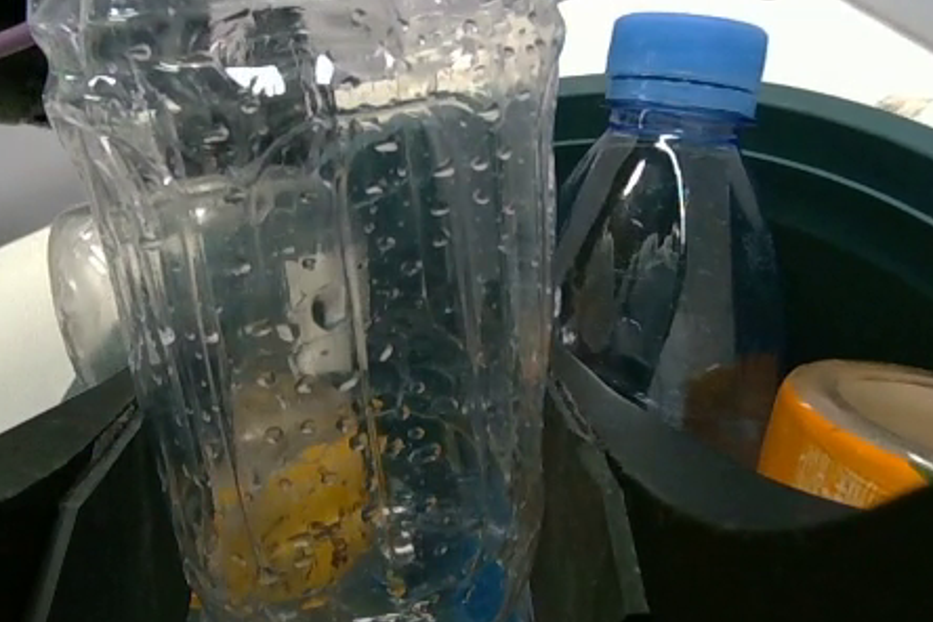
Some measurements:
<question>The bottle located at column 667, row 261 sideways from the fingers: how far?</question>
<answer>right: 0.065 m</answer>
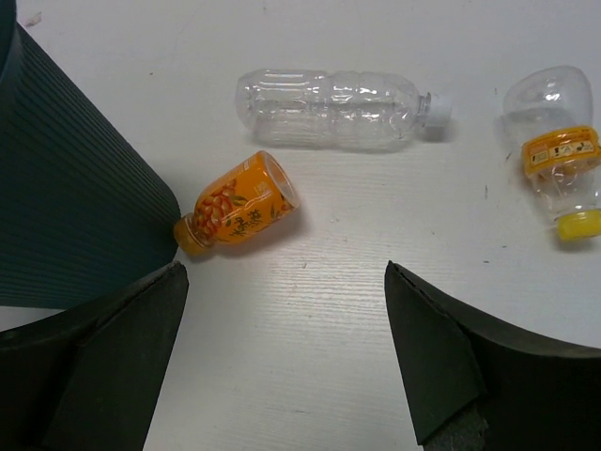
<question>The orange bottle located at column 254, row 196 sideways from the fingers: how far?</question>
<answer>left: 0.035 m</answer>
